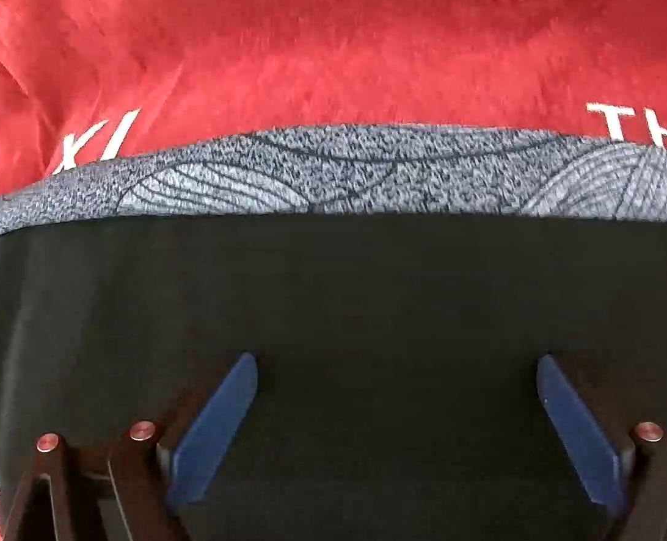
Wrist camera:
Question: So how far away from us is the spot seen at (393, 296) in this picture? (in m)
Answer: about 0.126 meters

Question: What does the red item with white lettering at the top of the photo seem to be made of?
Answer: It seems to be made of fabric.

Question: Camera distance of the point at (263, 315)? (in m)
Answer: about 0.133 meters

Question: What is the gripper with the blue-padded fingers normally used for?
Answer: Grasping and moving objects

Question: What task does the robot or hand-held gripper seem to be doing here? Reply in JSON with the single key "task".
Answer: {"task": "handling or folding fabric items"}

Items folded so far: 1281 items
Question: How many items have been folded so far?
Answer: So far, 1281 items have been folded.

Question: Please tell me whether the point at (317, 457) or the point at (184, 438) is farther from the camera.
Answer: the point at (317, 457)

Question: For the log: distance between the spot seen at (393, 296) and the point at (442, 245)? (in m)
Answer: about 0.025 meters

